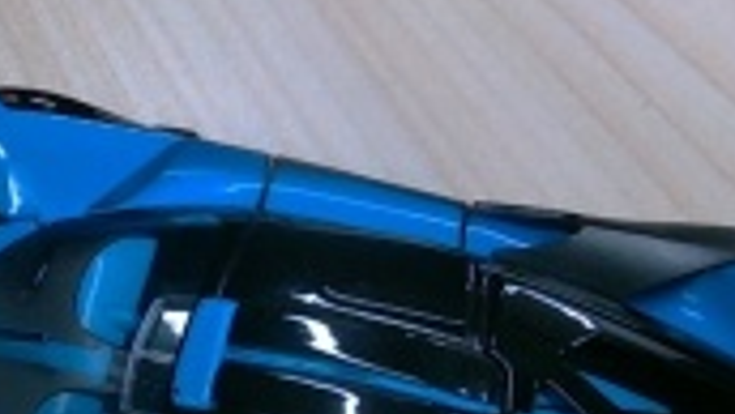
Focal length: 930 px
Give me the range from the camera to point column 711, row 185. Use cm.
14.7
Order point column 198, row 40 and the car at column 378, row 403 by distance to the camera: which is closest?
car at column 378, row 403
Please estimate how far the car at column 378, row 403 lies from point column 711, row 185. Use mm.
86
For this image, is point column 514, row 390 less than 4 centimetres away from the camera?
no
